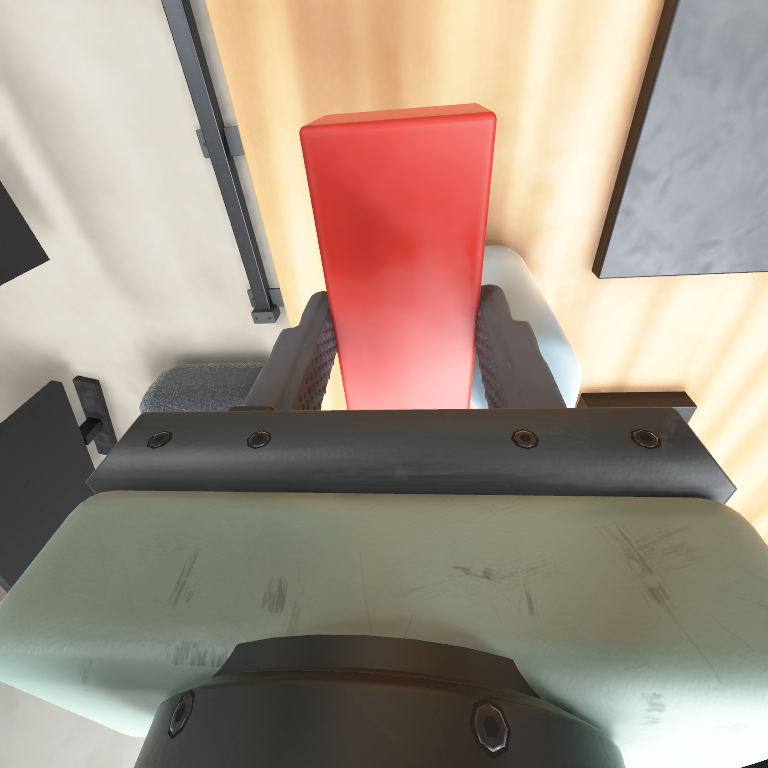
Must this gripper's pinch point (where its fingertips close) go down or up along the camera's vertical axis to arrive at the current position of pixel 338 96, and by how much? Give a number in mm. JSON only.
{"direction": "up", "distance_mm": 177}

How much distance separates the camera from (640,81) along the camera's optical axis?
0.263m

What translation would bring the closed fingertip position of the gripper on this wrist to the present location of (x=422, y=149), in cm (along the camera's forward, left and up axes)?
(-5.2, -0.2, 3.5)

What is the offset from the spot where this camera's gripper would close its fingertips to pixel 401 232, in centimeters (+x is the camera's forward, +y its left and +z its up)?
(-3.7, 0.3, 1.8)

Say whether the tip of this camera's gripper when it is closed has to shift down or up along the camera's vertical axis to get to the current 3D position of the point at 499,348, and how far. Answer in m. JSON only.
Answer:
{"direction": "down", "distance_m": 0.020}

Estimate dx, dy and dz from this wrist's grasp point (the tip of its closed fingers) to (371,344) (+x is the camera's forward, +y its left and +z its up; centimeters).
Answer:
(-1.0, 1.4, -1.5)

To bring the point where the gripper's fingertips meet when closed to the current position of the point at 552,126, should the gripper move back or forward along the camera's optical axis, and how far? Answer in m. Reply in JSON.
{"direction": "forward", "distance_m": 0.121}

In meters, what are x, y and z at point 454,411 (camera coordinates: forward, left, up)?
(0.078, -0.014, -0.006)

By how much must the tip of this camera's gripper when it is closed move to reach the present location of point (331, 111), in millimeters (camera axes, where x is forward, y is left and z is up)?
(124, 48, 170)

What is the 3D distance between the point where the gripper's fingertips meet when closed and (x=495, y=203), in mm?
212

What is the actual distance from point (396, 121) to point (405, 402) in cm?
10.2

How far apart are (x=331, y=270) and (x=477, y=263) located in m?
0.049

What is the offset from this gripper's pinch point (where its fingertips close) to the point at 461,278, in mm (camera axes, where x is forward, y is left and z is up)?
(-29, -18, 5)

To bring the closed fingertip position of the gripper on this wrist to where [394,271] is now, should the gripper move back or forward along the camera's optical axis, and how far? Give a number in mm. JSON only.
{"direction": "back", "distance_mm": 29}

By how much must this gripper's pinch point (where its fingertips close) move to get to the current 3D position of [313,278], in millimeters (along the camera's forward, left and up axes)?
(208, 76, 70)

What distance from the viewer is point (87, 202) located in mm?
1064

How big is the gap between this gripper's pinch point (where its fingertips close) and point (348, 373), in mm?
35

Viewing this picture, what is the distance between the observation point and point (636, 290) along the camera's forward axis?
0.356 metres

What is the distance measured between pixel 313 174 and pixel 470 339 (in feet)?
0.253

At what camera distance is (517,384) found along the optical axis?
10.2cm
